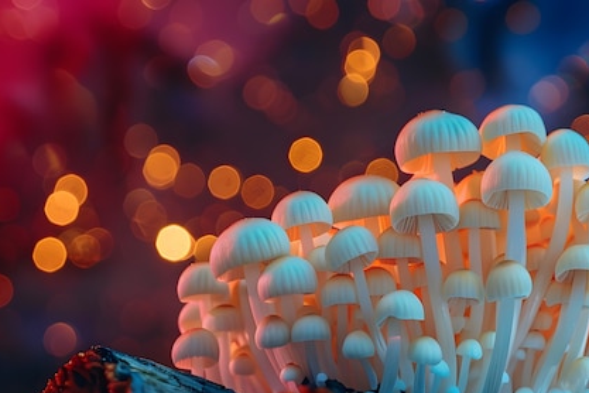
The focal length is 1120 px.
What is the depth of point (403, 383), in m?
0.201
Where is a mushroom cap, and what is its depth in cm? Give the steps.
Pixel: (437, 142)
Endpoints: (394, 149), (478, 135)
Apparent size = sqrt((478 - 394)**2 + (149 - 135)**2) = 85 px
Actual size ~ 1.5 cm
Depth = focal length * actual size / apparent size = 1120 * 1.5 / 85 = 19.8 cm
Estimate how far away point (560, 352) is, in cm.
20.8
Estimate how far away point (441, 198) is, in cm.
19.1
